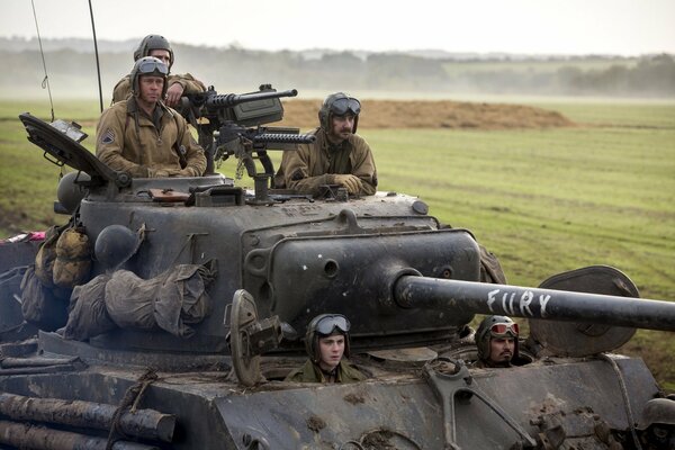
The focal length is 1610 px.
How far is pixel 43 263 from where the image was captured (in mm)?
14250

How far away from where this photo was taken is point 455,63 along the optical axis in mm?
66375

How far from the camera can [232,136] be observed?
49.9ft

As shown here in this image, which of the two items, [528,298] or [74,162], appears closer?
[528,298]

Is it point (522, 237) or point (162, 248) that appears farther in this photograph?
point (522, 237)

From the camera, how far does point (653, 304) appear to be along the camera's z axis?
11.0 meters

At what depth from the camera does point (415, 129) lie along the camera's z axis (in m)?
45.1

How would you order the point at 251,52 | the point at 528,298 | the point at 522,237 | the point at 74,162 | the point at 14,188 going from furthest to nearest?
the point at 251,52, the point at 14,188, the point at 522,237, the point at 74,162, the point at 528,298

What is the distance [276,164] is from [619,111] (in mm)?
20342

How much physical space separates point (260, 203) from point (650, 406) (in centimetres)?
363

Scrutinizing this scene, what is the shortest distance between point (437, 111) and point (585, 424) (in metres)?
35.1

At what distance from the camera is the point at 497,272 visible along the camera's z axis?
1466cm

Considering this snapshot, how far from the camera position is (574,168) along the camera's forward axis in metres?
36.9

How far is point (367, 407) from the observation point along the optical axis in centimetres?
1202

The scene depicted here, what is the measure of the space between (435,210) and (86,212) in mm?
16711

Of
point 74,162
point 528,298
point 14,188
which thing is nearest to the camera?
point 528,298

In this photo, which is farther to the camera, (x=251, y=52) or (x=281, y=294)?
(x=251, y=52)

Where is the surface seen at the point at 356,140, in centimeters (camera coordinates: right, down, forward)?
(17, -80, 1505)

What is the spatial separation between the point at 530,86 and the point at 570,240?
30808 mm

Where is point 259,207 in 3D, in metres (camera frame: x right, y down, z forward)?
(-0.65, -0.15, 13.36)

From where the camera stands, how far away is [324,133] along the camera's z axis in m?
15.0

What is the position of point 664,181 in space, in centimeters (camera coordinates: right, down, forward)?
(688, -91, 3381)

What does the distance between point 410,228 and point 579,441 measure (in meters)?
2.34
